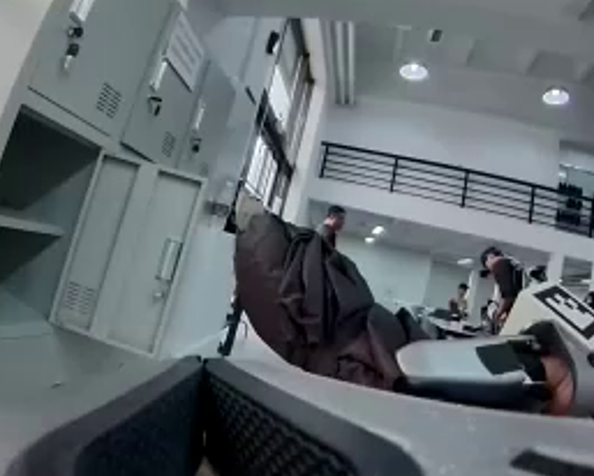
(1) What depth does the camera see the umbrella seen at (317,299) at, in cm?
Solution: 22.8
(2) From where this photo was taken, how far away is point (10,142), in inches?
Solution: 29.1
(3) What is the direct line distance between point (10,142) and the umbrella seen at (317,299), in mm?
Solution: 1005
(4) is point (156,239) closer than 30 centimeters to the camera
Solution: No
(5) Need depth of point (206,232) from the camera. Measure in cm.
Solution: 143.9
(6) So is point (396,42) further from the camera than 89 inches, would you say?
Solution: Yes
